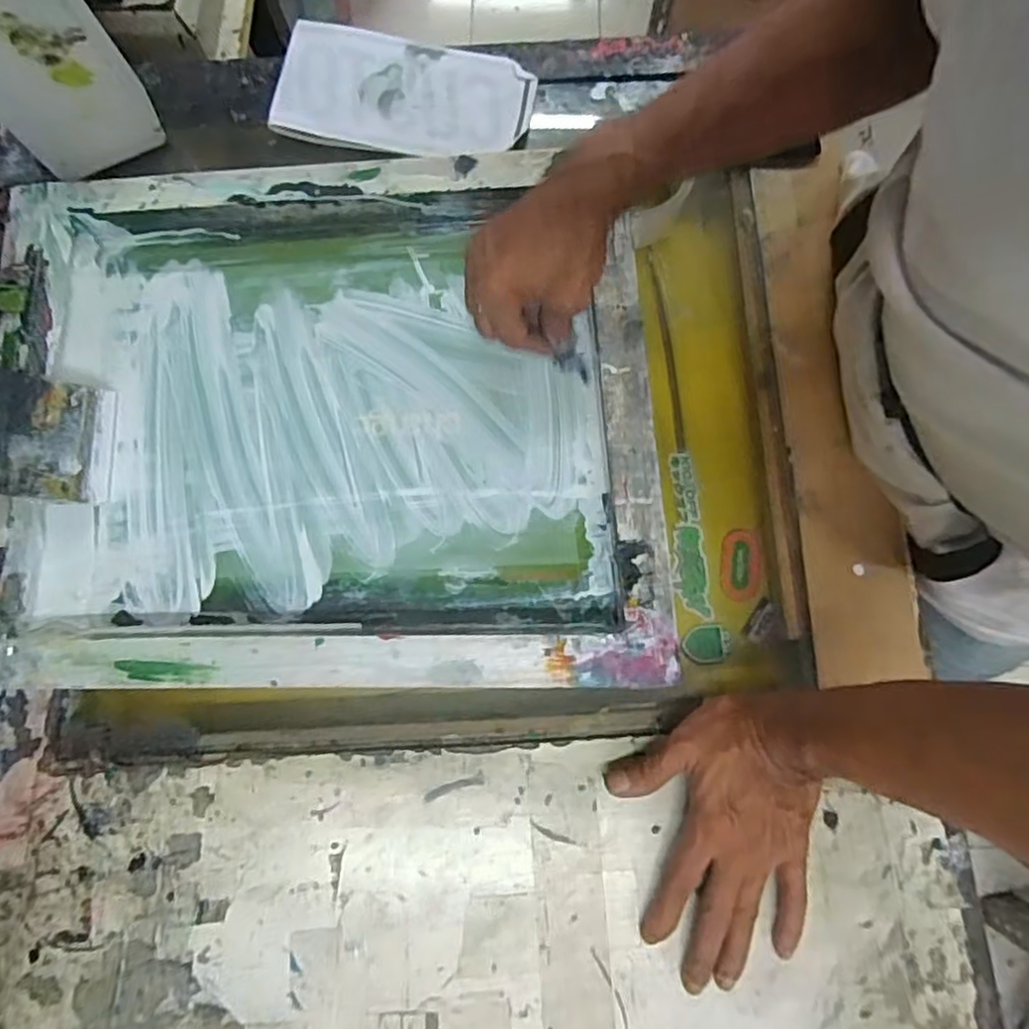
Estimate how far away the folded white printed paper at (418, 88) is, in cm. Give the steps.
Edges: (278, 75), (530, 121)
Physical size ~ 21.8 cm
Size in pixels = sqrt((530 - 278)**2 + (121 - 75)**2) = 256 px
Focal length ~ 670 px
Depth = focal length * physical size / size in pixels = 670 * 21.8 / 256 = 57.1 cm
